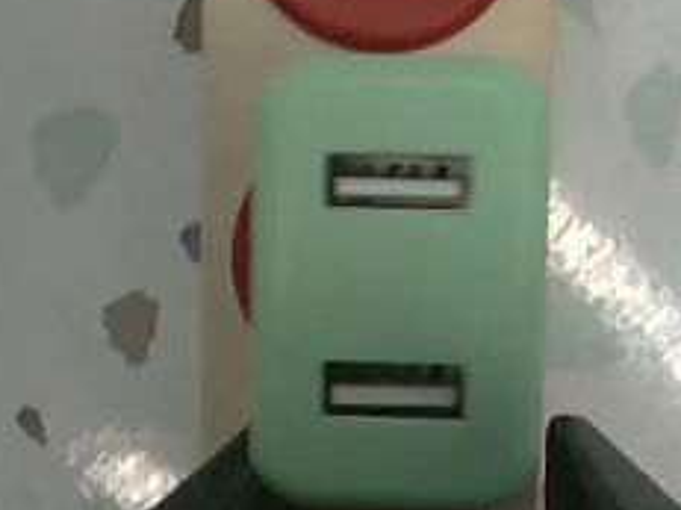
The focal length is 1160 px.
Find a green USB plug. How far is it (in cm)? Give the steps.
Location: (399, 190)
Endpoints: (393, 505), (403, 57)
Size in the image = sqrt((403 - 393)**2 + (505 - 57)**2) = 448 px
Real size ~ 4.0 cm
Distance from the camera = focal length * real size / size in the image = 1160 * 4.0 / 448 = 10.4 cm
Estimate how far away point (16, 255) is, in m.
0.176
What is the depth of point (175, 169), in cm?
17.6
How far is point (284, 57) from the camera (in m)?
0.148
